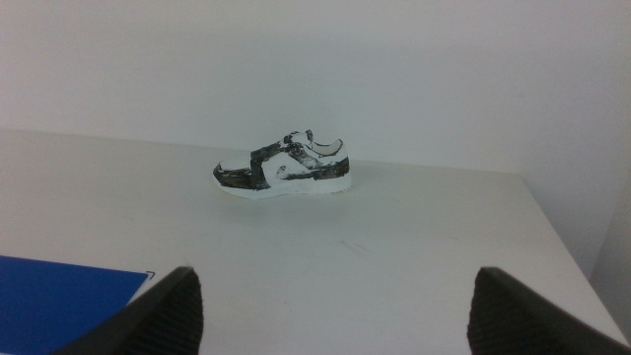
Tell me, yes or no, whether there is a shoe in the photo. Yes, there is.
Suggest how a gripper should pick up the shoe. Grip it gently across its sides.
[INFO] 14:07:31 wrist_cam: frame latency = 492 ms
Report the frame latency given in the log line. 492 ms
Check whether the distance from the camera to the mat @ (68,286) exceeds 30 inches. (Y/N) N
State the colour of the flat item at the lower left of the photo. It is blue.
